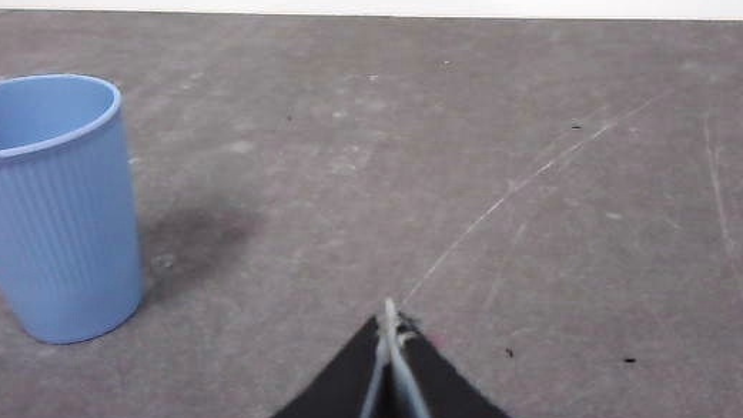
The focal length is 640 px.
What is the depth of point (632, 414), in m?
0.262
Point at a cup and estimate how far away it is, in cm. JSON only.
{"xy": [40, 206], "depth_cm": 25.5}
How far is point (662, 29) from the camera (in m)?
0.670
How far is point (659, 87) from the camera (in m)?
0.540
